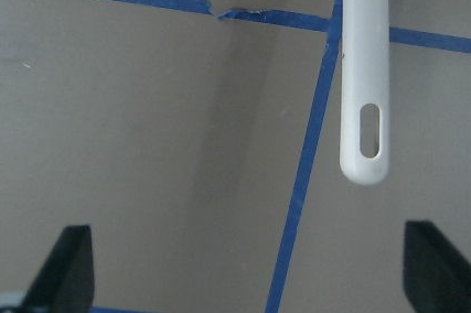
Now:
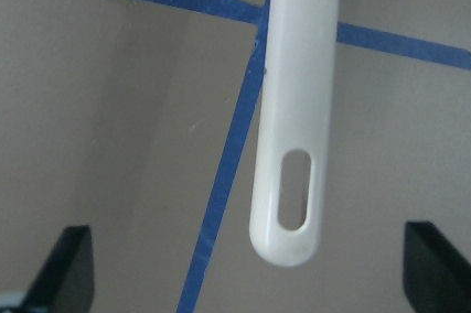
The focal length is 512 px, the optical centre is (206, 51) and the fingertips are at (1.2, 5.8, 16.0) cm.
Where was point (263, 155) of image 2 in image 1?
[346, 110]
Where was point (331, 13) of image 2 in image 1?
[385, 16]
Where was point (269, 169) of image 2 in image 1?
[351, 118]
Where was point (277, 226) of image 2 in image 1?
[360, 155]
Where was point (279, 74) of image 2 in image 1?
[353, 56]
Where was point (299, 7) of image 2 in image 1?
[363, 13]
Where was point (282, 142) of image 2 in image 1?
[359, 99]
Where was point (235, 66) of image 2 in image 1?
[313, 64]
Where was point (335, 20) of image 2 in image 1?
[388, 21]
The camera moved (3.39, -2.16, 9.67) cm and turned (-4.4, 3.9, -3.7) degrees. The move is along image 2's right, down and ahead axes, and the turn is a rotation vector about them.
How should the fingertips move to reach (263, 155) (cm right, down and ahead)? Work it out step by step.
In image 1: (346, 110)
Lens distortion: small
Corrected for the turn = (346, 110) rotated by (4.4, -3.9, 3.7) degrees = (306, 77)
Disparity in y = 77 − 155 = -78 px
Pixels from centre = 77 − 51 = 26 px
Depth = (focal length × move down − pixels from centre × move ahead) ÷ disparity = (512 × (-2.16) − 26 × 9.67) ÷ (-78) = (-1105.92 − 251.42) ÷ (-78) = -1357.34 ÷ (-78) = 17.4 cm
Right of the camera = (x − centre x) × depth ÷ focal length = (263 − 206) × 17.4 ÷ 512 = 1.9 cm
Down from the camera = (y − centre y) × depth ÷ focal length = (155 − 51) × 17.4 ÷ 512 = 3.5 cm
From the fingertips = (right, down, depth) − fingertips = (1.9, 3.5, 17.4) − (1.2, 5.8, 16.0) = (0.7, -2.3, 1.4) cm
Would the fingertips close on that exact spot? no
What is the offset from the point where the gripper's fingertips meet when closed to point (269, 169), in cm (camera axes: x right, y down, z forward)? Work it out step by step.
In image 1: (351, 118)
Lens distortion: small
Corrected for the turn = (351, 118) rotated by (4.4, -3.9, 3.7) degrees = (310, 85)
Disparity in y = 85 − 169 = -84 px
Pixels from centre = 85 − 51 = 34 px
Depth = (focal length × move down − pixels from centre × move ahead) ÷ disparity = (512 × (-2.16) − 34 × 9.67) ÷ (-84) = (-1105.92 − 328.78) ÷ (-84) = -1434.7 ÷ (-84) = 17.1 cm
Right of the camera = (x − centre x) × depth ÷ focal length = (269 − 206) × 17.1 ÷ 512 = 2.1 cm
Down from the camera = (y − centre y) × depth ÷ focal length = (169 − 51) × 17.1 ÷ 512 = 3.9 cm
From the fingertips = (right, down, depth) − fingertips = (2.1, 3.9, 17.1) − (1.2, 5.8, 16.0) = (0.9, -1.9, 1.1) cm
Would the fingertips close on that exact spot? maybe
